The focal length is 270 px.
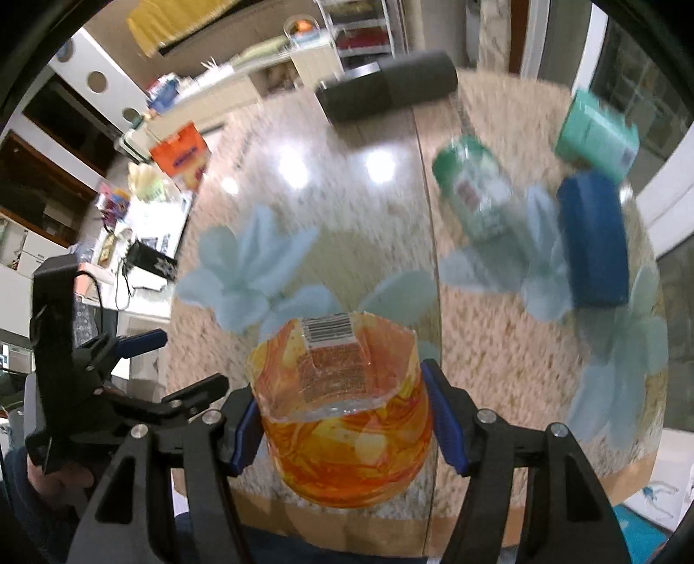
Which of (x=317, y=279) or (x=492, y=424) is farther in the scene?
(x=317, y=279)

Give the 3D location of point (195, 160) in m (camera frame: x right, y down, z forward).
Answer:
(-0.482, -0.424, 0.651)

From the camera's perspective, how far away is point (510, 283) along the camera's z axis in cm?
20.9

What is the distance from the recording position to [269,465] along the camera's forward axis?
0.719 feet

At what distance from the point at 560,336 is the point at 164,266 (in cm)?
77.4

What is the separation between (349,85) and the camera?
24.1 cm

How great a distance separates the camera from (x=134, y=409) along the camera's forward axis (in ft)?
0.347

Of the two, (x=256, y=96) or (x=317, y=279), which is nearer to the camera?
(x=317, y=279)

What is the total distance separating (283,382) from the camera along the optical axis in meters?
0.082

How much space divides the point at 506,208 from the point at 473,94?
246mm

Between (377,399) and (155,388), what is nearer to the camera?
(377,399)

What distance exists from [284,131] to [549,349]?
41.8cm

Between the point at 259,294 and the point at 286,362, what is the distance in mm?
193

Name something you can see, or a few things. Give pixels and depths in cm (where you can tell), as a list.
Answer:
- teal tin (598, 134)
- green-capped clear bottle (473, 191)
- cup (342, 416): 7.2 cm
- blue case (594, 238)
- black cylinder (386, 91): 24.4 cm

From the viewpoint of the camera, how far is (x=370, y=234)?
0.252 m

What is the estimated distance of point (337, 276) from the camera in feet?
0.817

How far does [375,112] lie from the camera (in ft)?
0.914

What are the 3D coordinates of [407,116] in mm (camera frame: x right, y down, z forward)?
(74, -232, 281)
